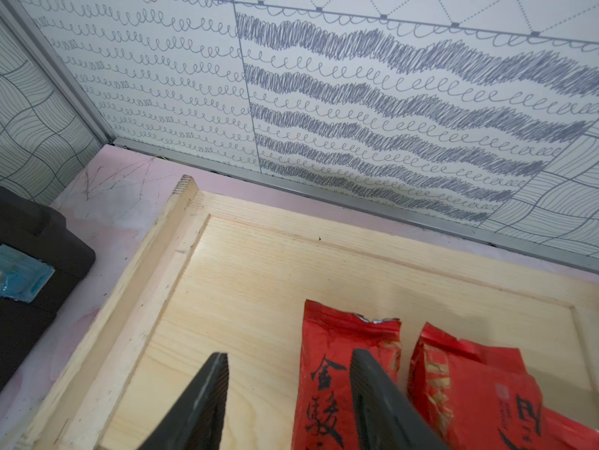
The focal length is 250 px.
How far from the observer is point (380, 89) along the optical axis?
0.318 m

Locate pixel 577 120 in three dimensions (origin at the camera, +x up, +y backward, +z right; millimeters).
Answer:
(105, -287, 301)

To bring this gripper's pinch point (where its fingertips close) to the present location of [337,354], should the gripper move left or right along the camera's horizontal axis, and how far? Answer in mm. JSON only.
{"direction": "right", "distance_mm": 24}

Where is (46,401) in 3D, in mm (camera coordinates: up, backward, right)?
(-84, -123, -129)

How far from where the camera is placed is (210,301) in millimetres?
168

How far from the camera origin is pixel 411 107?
32.4 cm

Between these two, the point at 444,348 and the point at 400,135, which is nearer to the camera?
the point at 444,348

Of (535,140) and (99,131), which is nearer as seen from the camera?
(535,140)

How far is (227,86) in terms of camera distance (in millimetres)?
379

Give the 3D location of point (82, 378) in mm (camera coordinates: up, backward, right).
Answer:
(-79, -134, -120)

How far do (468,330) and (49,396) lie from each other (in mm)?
237

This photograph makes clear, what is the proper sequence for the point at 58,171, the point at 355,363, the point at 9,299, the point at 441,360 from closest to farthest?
the point at 355,363, the point at 441,360, the point at 9,299, the point at 58,171

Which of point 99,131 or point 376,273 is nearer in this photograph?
point 376,273

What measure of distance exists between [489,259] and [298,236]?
0.133 meters

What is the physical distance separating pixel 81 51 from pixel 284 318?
55.3 centimetres

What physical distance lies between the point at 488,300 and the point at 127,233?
0.501 meters

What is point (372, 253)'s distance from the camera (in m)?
0.183

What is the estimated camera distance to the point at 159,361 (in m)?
0.150

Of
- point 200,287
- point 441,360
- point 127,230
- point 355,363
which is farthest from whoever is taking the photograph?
point 127,230

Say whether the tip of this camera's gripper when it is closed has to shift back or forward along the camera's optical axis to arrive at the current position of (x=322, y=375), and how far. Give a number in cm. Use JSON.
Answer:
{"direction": "forward", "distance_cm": 3.0}

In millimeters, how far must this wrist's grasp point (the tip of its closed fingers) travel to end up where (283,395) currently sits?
64

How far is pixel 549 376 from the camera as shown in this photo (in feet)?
0.495

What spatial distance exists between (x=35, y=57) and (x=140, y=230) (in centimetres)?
33.6

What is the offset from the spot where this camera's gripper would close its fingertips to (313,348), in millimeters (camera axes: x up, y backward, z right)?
(-12, -39, 11)

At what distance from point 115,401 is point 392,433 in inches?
6.02

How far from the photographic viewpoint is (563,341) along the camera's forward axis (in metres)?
0.160

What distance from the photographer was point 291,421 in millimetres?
138
